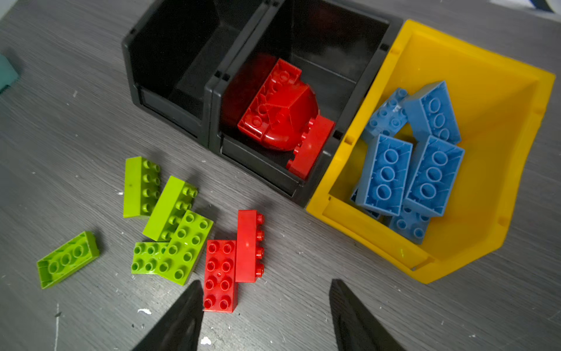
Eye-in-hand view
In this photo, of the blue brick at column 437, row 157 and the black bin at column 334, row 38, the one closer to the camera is the blue brick.
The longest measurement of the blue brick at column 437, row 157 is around 7 centimeters.
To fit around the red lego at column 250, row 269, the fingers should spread 2 centimeters.
